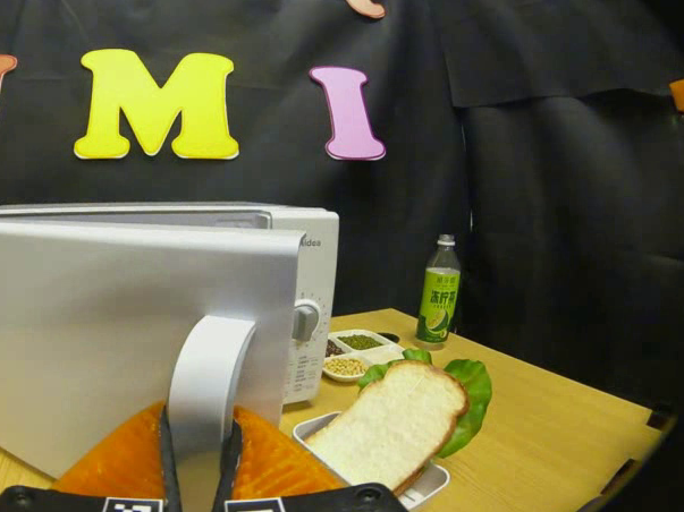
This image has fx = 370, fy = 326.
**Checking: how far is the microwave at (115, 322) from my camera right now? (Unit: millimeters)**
119 mm

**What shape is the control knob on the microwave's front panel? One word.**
round

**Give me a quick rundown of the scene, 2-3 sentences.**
A gripper with orange fingers is at the handle of a microwave's open door, on a wooden table. To the right are a slice of bread with green leaves in a white tray, a divided dish of beans or grains, and a green-labelled bottle. Behind it all is a black backdrop with colorful letters on it.

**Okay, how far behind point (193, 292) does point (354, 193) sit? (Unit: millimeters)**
793 mm

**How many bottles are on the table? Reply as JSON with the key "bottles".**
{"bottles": 1}

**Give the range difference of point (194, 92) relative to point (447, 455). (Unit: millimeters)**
448 mm

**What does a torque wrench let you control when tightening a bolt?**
The tightening torque applied

